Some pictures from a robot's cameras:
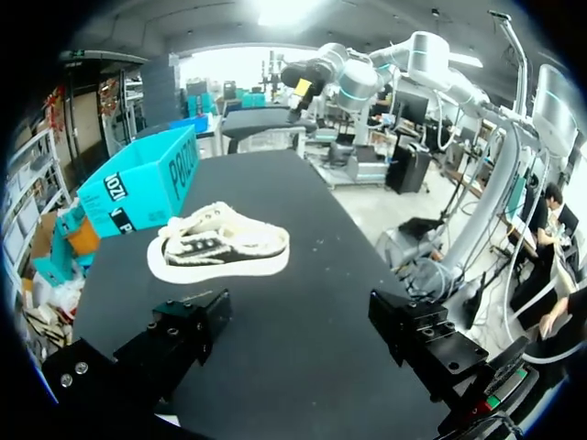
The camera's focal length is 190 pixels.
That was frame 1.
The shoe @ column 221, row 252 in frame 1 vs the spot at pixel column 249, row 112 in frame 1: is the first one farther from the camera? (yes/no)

no

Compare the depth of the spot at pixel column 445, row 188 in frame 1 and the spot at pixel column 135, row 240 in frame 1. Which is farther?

spot at pixel column 445, row 188 in frame 1

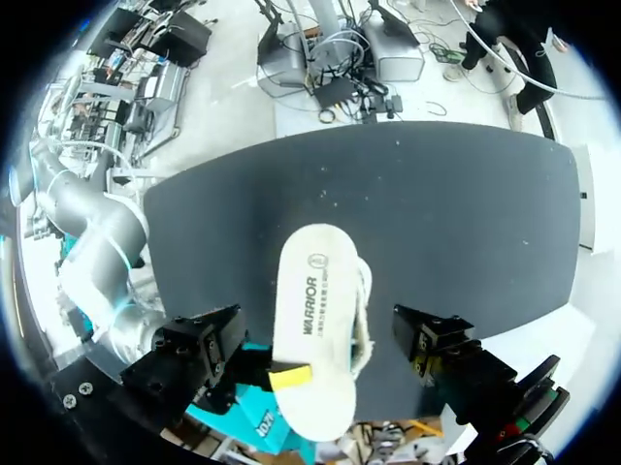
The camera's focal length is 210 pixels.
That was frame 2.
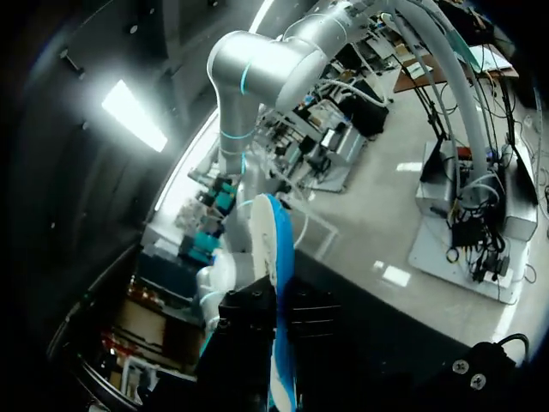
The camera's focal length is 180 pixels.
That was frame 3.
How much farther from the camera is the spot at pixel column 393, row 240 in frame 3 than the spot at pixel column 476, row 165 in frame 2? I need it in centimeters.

81.9

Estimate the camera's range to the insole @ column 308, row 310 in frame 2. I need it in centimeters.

16.5

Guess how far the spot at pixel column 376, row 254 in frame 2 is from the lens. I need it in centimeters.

30.6

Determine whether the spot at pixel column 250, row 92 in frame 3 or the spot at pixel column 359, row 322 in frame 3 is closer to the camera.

spot at pixel column 250, row 92 in frame 3

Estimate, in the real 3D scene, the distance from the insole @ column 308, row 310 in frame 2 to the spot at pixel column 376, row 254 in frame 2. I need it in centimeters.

17.6

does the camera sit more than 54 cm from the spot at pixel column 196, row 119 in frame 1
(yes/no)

yes

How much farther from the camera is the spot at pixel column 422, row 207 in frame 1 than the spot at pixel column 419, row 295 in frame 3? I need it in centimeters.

121.2

